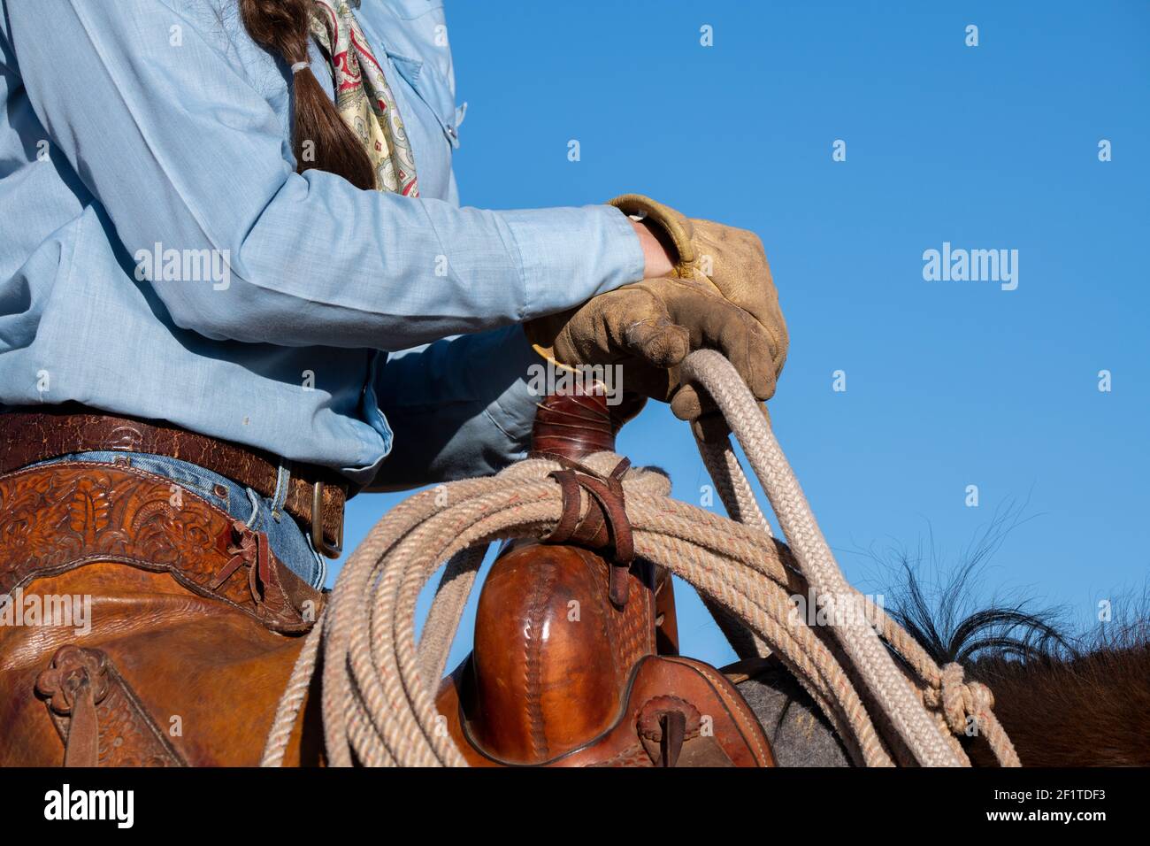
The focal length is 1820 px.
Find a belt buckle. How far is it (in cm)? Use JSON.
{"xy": [318, 526], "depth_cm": 136.2}
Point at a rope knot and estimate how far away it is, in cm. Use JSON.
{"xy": [959, 697], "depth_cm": 116.7}
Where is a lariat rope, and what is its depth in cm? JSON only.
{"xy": [670, 540], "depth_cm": 125.3}
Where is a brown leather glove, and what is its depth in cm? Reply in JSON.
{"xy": [678, 314], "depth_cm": 131.3}
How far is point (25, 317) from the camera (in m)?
1.250
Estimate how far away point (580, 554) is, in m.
1.206
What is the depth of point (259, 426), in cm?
127.7
